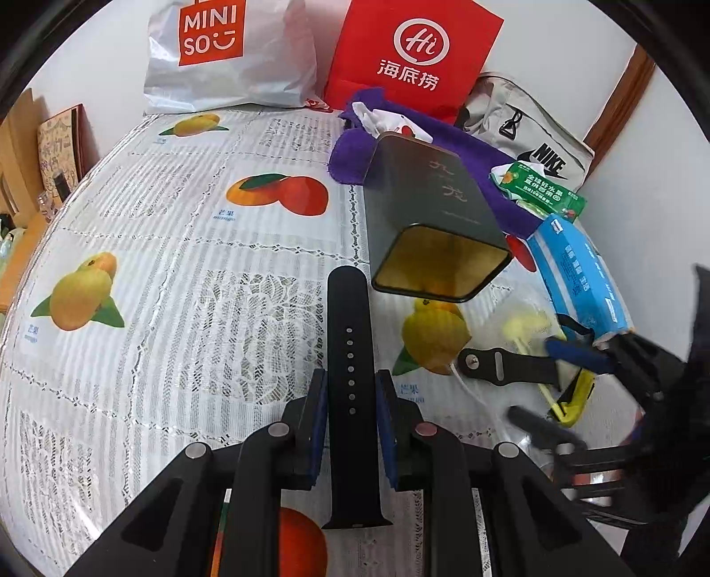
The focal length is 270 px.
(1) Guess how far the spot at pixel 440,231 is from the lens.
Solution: 132 mm
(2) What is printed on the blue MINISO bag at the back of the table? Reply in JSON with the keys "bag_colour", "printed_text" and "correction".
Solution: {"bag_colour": "white or silver", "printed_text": "MINI SO", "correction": "The MINISO bag is not blue; it is white or silver with an orange-red logo square."}
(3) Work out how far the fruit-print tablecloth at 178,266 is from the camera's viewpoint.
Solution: 146 mm
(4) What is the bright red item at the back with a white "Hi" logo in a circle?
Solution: A shopping bag
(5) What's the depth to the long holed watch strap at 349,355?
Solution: 128 mm
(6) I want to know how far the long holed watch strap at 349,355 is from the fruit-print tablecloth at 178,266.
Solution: 120 mm
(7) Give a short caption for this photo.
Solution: Robot gripper at a watch strap on a cluttered table
